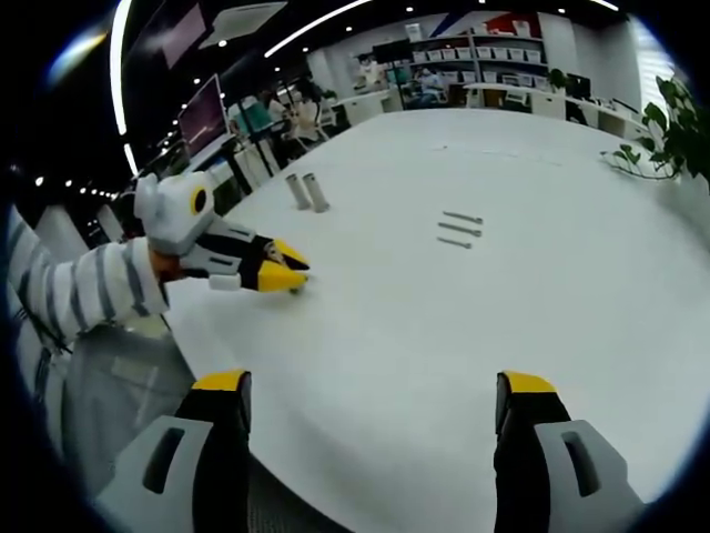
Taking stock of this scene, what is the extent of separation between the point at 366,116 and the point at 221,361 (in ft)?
11.739

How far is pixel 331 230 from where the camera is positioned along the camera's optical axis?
0.320 m

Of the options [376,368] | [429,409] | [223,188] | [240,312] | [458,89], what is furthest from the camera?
[458,89]

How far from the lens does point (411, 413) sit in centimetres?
13.8

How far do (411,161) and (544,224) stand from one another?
11.43 inches

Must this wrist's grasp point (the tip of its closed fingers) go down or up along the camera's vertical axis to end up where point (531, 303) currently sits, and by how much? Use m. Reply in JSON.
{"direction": "up", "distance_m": 0.034}

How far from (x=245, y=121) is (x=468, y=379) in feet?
6.855

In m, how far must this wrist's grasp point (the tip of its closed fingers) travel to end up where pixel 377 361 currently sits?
0.049

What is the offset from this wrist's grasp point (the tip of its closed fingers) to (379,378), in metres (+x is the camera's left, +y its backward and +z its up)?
(-0.007, -0.037, -0.018)

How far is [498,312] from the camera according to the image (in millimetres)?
170

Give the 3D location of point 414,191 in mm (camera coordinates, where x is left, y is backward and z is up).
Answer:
(-73, -335, 120)

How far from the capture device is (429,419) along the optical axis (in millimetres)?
131

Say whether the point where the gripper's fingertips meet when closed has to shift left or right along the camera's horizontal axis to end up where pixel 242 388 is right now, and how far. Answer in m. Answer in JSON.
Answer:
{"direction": "left", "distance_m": 0.058}

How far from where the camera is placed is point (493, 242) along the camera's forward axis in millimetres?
223

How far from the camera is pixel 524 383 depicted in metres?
0.078

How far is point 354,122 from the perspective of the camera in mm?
3033

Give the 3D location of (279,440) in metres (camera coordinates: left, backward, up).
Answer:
(0.068, -0.141, -0.132)

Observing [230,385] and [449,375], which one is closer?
[230,385]

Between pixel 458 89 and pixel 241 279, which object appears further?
pixel 458 89

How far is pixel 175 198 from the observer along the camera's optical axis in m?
0.146

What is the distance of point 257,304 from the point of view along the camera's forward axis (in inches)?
10.05

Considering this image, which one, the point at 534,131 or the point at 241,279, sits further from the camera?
the point at 534,131

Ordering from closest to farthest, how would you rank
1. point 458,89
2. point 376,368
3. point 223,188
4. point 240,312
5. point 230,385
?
point 230,385 → point 376,368 → point 240,312 → point 223,188 → point 458,89

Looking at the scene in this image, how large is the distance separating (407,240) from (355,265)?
0.065 meters

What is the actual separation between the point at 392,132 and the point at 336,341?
0.664 meters

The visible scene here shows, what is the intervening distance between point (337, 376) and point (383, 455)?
0.073 m

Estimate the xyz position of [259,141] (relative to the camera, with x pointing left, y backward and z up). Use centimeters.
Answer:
(91.3, -164.3, 111.2)
